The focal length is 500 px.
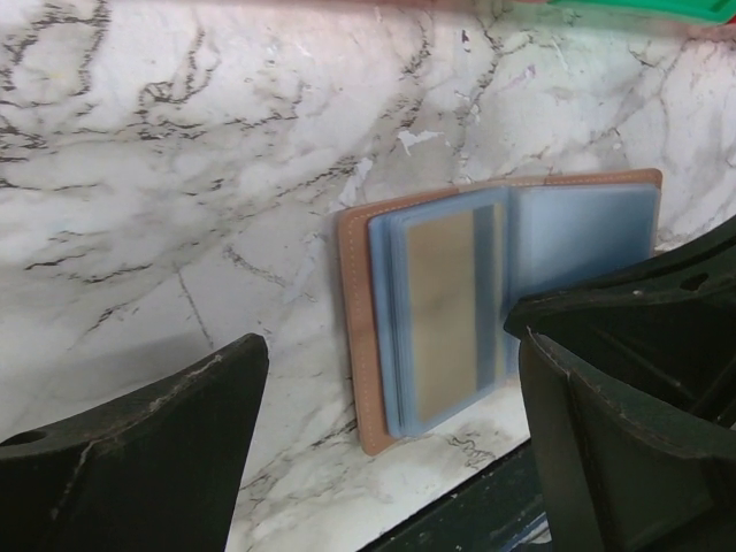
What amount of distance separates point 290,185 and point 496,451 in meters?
0.182

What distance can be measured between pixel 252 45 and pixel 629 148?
204 millimetres

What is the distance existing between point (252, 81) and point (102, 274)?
7.2cm

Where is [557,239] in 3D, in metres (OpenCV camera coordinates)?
(0.084, -0.016, 0.214)

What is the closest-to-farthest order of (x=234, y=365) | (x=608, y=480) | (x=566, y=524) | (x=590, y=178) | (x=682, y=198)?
(x=608, y=480)
(x=566, y=524)
(x=234, y=365)
(x=590, y=178)
(x=682, y=198)

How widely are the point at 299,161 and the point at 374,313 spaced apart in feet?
0.205

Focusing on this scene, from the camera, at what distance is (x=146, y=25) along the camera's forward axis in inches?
5.55

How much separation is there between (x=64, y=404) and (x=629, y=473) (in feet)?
0.500

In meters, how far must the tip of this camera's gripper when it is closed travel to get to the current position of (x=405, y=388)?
0.059

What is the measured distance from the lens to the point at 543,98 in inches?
8.58

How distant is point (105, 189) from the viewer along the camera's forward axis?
0.146 m

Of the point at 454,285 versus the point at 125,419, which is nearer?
the point at 125,419

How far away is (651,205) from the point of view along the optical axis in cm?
21.1

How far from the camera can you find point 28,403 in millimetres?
149

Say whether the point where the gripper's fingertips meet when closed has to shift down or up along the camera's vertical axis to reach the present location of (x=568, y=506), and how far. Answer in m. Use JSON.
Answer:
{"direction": "down", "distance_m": 0.028}

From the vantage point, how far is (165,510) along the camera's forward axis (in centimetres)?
9.0

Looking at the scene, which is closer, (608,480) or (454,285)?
(608,480)

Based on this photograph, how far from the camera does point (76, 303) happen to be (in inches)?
5.87

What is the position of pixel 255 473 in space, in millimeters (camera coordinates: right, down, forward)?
(-42, 74, 192)

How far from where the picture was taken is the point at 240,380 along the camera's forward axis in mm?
128

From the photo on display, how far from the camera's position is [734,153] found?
0.316 m

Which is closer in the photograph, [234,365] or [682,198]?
[234,365]

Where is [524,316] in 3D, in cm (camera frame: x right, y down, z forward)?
(6.8, 1.8, 20.9)

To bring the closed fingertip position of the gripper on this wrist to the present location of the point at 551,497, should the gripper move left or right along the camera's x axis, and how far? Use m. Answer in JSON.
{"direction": "right", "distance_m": 0.035}

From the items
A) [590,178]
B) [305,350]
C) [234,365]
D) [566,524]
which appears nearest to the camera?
[566,524]

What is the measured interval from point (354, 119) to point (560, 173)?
0.114m

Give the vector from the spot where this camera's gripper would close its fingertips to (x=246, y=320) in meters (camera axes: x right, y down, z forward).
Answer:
(-0.049, -0.005, 0.027)
